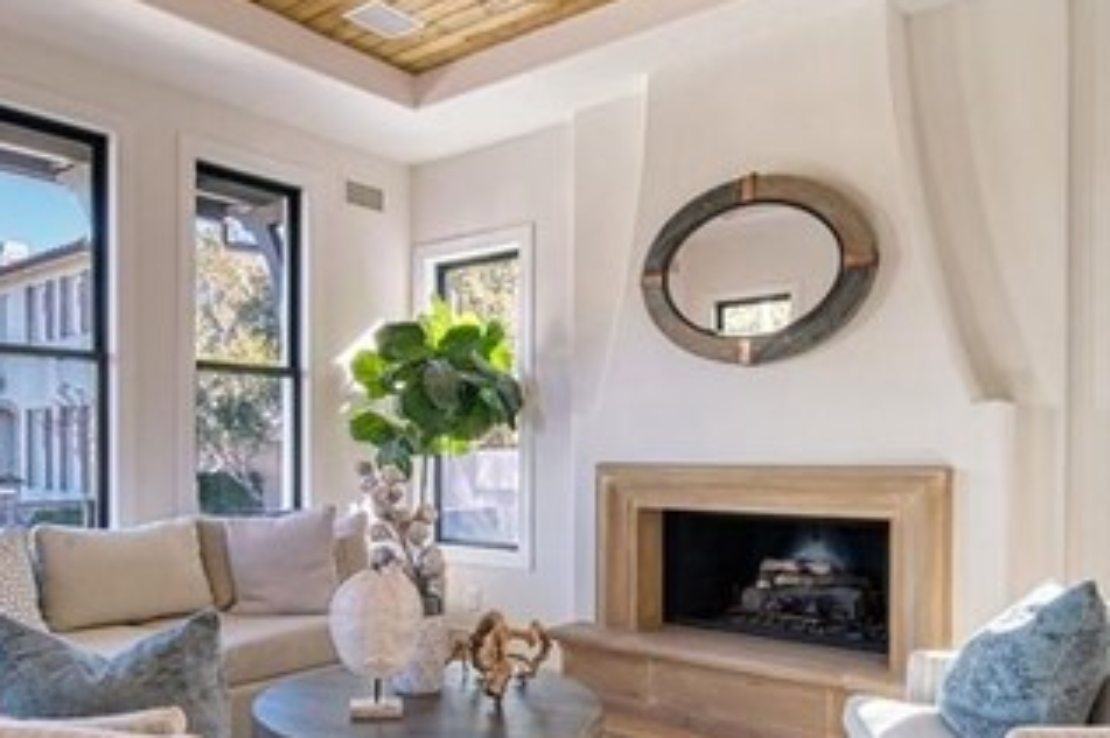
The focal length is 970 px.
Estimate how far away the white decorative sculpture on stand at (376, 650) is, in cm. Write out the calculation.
Opposite edges: (362, 569), (400, 715)
Real size ~ 37.9 cm
Size in the image = sqrt((400 - 362)**2 + (715 - 569)**2) = 151 px
Distance = focal length * real size / size in the image = 970 * 37.9 / 151 = 243.5 cm
